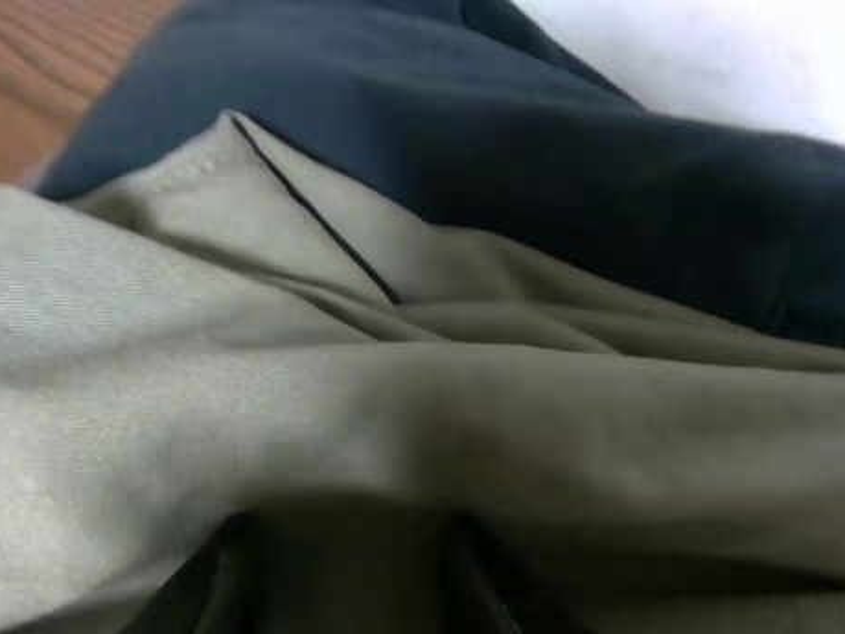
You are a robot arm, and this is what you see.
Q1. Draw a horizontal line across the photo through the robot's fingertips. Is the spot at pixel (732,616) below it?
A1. Yes.

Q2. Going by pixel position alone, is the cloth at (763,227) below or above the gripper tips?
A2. In the photo, the cloth at (763,227) is above the gripper tips.

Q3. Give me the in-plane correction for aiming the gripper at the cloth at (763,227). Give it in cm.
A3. Just 8.0 cm right and 4.0 cm up.

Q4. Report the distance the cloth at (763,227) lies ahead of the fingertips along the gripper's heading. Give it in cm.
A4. 4.1 cm or so.

